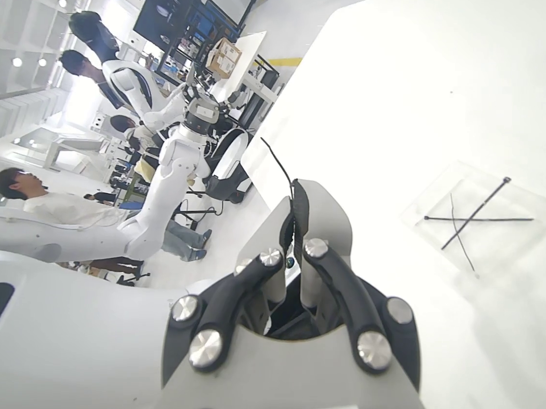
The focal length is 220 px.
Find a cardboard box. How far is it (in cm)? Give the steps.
Position in the image: (221, 60)
Edges: (214, 72), (232, 44)
Size in the image = sqrt((232 - 214)^2 + (72 - 44)^2) = 33 px
Actual size: about 24.2 cm
Distance from the camera = focal length * actual size / size in the image = 220 * 24.2 / 33 = 161.3 cm
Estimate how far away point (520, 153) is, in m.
0.24
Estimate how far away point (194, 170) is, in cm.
62.4
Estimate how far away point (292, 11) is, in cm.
293.3
